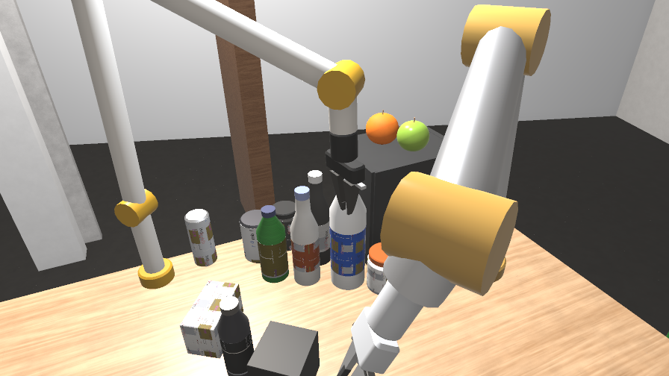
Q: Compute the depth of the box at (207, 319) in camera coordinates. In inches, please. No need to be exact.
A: 30 inches
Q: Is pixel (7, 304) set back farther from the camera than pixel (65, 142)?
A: no
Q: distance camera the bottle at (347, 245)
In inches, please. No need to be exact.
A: 34 inches
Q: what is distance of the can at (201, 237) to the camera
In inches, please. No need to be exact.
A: 37 inches
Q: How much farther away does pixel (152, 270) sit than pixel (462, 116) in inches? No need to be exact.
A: 17 inches
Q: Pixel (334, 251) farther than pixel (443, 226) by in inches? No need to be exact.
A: 20 inches
